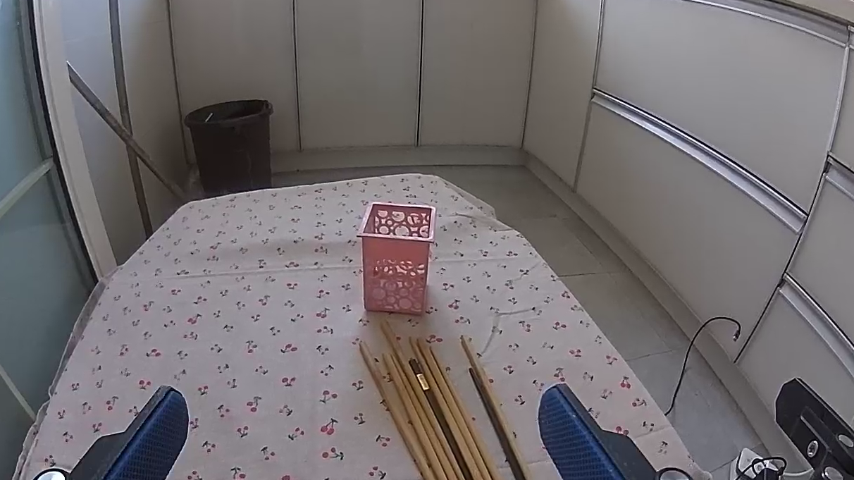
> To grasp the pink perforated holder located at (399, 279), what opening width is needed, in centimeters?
6.8 centimeters
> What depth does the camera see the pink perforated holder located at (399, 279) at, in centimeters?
45.9 centimeters
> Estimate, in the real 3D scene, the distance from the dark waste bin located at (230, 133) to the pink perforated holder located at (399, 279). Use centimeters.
82.4 centimeters
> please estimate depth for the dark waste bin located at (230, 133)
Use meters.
1.080 meters
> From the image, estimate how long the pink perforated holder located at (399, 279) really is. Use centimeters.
12.2 centimeters
